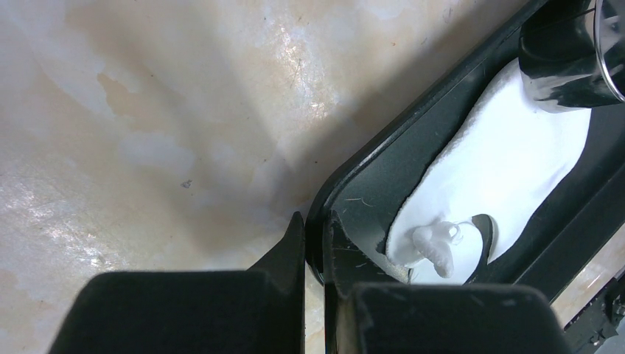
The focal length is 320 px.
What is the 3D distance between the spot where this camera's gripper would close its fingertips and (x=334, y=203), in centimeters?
1.4

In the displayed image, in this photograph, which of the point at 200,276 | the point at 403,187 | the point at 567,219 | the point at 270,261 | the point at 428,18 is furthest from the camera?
the point at 567,219

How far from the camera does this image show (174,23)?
0.346 ft

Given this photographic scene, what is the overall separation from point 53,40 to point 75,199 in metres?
0.051

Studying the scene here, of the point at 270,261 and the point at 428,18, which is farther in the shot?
the point at 428,18

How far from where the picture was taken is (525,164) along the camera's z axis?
0.687 feet

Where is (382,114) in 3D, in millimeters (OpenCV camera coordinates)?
(32, -31, 156)

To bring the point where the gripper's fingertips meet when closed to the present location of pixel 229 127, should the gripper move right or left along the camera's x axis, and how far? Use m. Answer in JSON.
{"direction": "left", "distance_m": 0.035}

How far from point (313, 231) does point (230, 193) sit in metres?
0.041

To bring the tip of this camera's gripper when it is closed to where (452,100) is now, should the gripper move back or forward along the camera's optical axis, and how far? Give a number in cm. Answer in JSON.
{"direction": "forward", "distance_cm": 2.1}

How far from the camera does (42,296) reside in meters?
0.115

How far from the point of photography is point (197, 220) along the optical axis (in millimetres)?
132

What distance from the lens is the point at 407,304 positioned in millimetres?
37

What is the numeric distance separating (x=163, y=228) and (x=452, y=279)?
0.190m

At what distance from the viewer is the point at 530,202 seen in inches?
9.07

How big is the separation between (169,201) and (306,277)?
0.081 metres

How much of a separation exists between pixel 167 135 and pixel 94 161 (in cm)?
2.5

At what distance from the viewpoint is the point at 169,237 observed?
0.129m

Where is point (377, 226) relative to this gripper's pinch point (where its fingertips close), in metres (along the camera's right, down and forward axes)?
(0.033, 0.008, 0.029)

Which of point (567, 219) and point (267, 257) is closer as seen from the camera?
point (267, 257)

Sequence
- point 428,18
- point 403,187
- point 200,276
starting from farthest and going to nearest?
point 403,187 → point 428,18 → point 200,276

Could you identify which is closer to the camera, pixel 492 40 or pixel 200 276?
pixel 200 276

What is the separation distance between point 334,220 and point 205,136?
2.47 inches

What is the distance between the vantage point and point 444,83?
0.158 metres

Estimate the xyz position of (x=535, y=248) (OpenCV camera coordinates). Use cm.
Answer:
(18.8, 6.2, 27.3)

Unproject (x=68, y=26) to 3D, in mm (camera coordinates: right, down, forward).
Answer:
(-74, -45, 94)

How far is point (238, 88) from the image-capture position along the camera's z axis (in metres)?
0.122
